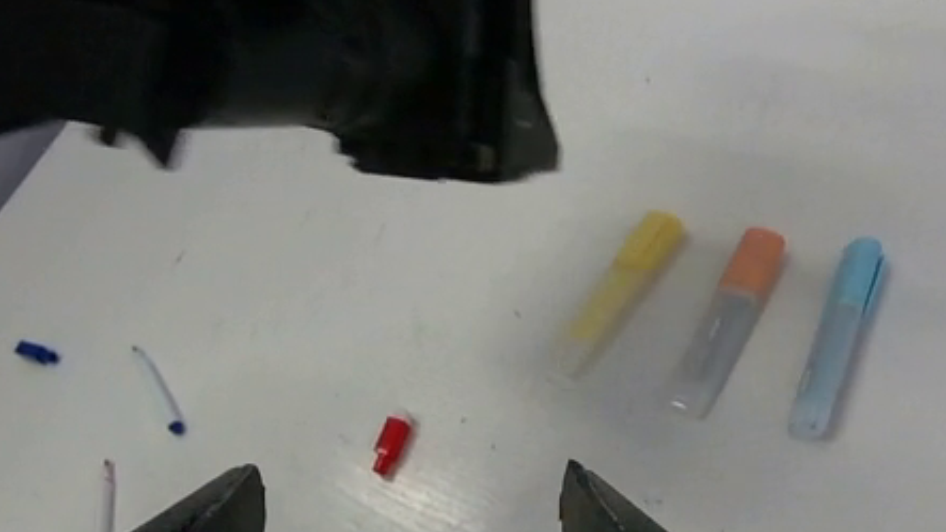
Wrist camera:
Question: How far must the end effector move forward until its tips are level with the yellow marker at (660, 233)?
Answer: That'd be 311 mm.

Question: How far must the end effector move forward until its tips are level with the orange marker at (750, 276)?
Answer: That'd be 265 mm.

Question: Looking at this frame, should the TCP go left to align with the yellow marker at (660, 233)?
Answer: No

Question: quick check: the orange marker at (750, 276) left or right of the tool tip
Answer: Right, no doubt.

